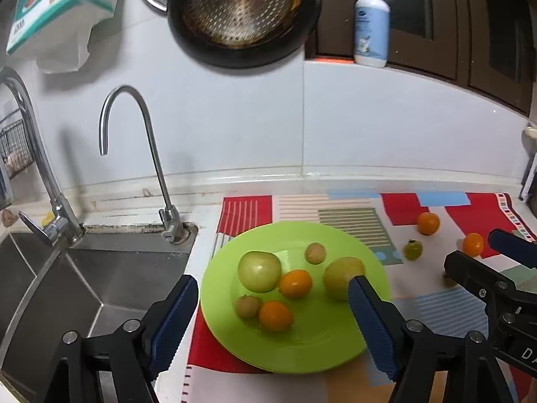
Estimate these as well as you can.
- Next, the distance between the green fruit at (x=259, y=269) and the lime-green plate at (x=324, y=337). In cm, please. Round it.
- ~10 centimetres
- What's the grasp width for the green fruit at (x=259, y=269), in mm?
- ~48 millimetres
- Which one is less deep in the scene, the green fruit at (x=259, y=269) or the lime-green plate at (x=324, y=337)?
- the lime-green plate
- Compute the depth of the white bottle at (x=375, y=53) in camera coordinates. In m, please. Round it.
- ~0.30 metres
